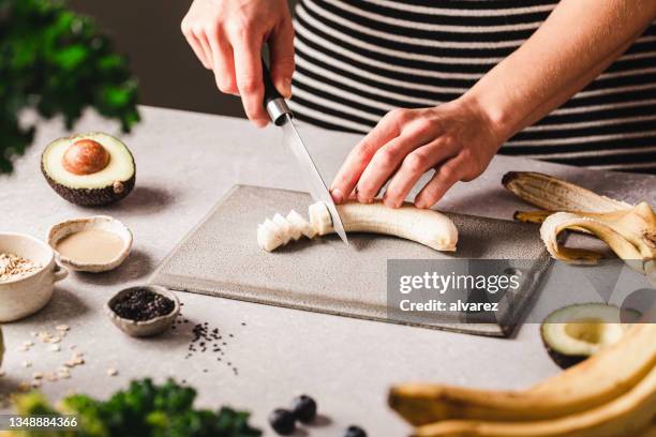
(1) Hey, how wide's the avocado half at pixel (x=90, y=182), in mm? Roughly is fine. Format: JSON
Solution: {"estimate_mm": 62}
(2) How long is the whole banana at pixel (x=362, y=222) at its longest point, in mm? Roughly is fine. Format: JSON
Solution: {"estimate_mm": 157}
(3) Guess how far the banana peel at pixel (x=586, y=220) is from the lens. (in mm) Roughly is fine. Format: JSON
Solution: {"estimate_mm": 976}
